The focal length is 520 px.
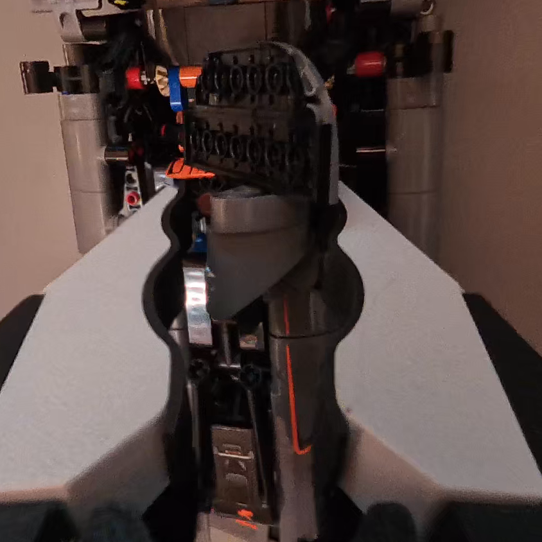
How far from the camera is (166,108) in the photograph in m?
0.167

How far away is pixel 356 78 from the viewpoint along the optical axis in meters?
0.147

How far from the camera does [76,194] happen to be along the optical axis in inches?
6.79

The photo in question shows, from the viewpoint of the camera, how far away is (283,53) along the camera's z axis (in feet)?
0.356

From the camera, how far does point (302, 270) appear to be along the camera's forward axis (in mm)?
138

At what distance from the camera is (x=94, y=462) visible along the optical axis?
0.217ft

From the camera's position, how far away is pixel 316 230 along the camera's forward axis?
125 mm

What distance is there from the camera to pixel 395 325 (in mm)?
87
